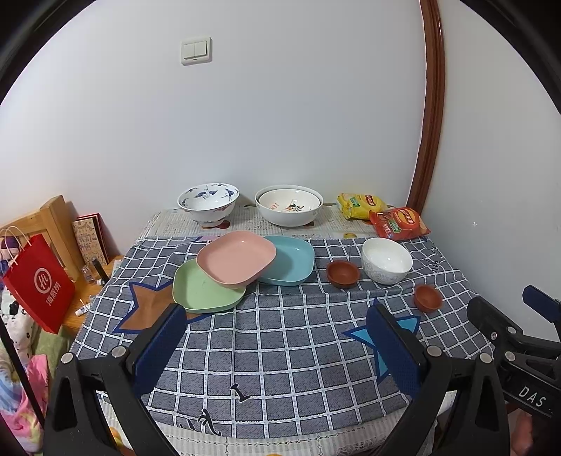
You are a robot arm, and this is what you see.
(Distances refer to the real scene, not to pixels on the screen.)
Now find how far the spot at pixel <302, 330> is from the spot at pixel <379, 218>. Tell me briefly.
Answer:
Looks like 38.8 cm.
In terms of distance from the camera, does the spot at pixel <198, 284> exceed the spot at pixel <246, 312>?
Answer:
Yep
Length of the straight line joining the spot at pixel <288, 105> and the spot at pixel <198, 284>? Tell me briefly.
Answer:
They're about 54.7 cm apart.
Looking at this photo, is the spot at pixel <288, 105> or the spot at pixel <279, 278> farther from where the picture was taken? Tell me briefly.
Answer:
The spot at pixel <288, 105> is more distant.
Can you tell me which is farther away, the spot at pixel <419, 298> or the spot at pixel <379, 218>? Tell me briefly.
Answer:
That would be the spot at pixel <379, 218>.
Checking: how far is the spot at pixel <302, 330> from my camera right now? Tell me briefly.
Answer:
Close to 34.4 cm.
